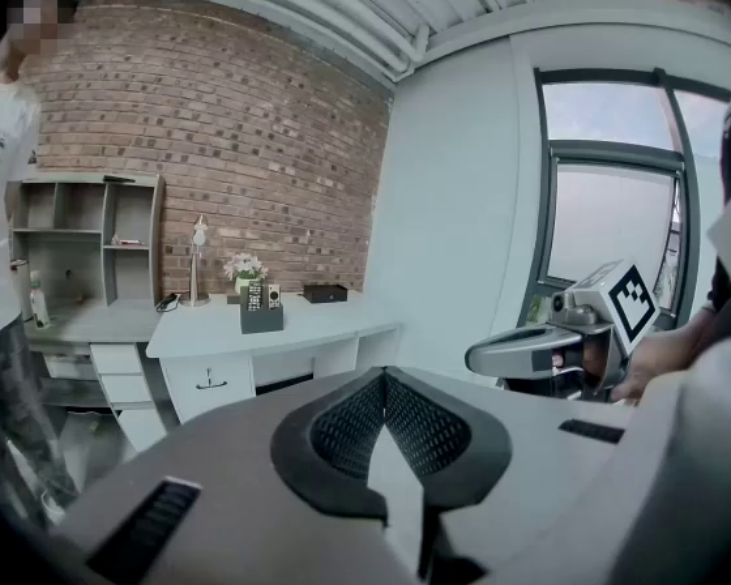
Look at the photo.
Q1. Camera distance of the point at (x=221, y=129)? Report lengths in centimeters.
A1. 72.5 cm.

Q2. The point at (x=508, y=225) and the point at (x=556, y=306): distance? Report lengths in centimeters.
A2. 88.4 cm.

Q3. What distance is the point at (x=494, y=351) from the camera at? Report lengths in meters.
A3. 0.147 m.

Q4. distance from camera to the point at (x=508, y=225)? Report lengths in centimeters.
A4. 80.2 cm.

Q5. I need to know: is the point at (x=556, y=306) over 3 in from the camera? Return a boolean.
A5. True

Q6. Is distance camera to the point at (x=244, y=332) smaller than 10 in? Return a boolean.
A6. False

